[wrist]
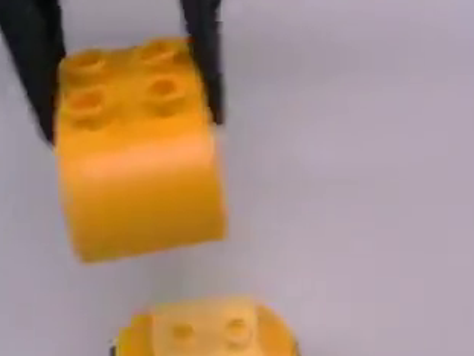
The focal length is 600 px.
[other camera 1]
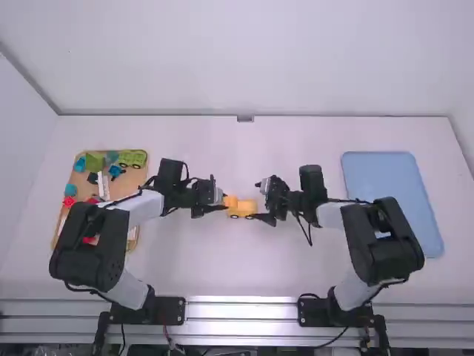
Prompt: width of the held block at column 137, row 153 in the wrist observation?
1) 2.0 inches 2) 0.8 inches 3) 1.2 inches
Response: 3)

